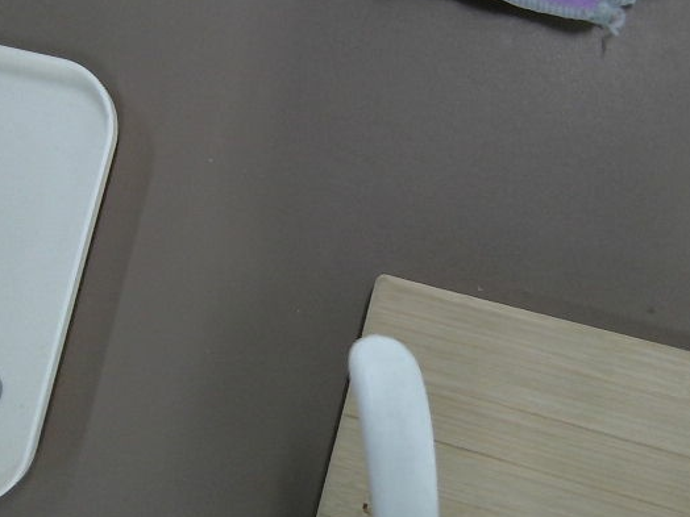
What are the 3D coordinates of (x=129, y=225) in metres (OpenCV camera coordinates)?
(-0.106, -0.016, 0.302)

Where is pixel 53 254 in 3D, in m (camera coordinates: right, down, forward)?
(-0.145, -0.002, 0.305)

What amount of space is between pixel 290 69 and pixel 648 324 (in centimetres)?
20.3

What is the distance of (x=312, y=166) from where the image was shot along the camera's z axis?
29.1cm

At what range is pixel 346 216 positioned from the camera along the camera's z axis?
0.29 meters

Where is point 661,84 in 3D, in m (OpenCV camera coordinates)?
(0.144, -0.079, 0.271)

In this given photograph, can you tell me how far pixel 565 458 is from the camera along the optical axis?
258mm

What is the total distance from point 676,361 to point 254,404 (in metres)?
0.19

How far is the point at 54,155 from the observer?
1.005 feet

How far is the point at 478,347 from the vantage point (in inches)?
10.37

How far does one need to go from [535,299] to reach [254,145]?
0.495ft

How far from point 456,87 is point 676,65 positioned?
0.10 meters

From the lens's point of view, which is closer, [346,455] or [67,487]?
[346,455]

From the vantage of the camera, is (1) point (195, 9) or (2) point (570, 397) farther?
(1) point (195, 9)

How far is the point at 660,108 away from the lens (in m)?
0.27

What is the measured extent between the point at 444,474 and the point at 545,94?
176mm

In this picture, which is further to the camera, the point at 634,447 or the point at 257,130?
the point at 257,130

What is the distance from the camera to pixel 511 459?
0.26 metres

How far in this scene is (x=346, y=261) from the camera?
0.946 feet

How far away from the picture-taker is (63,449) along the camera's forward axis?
30.4 cm

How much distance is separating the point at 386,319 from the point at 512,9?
15.6 cm
